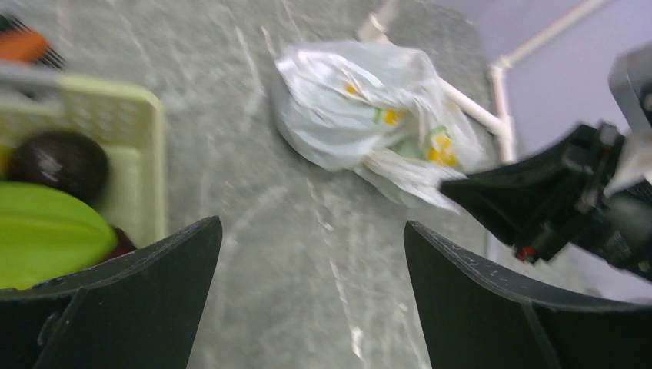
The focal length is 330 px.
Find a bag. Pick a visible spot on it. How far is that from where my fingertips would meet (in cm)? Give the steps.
Where the fingertips would meet: at (311, 225), depth ~ 14.9 cm
Bag: at (347, 115), depth ~ 33.3 cm
Ahead = object depth - fingertip depth = 33.3 - 14.9 = 18.4 cm
Right of the fingertips ~ 2.8 cm
Down from the fingertips ~ -8.8 cm
Straight-line distance = sqrt(ahead**2 + right**2 + down**2) = sqrt(18.4**2 + 2.8**2 + (-8.8)**2) = 20.6 cm
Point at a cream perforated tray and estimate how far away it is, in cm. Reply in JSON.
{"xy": [131, 115], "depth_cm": 26.6}
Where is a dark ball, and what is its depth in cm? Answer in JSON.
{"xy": [57, 161], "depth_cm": 22.7}
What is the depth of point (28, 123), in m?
0.25
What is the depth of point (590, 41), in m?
0.67
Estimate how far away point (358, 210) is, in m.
0.44
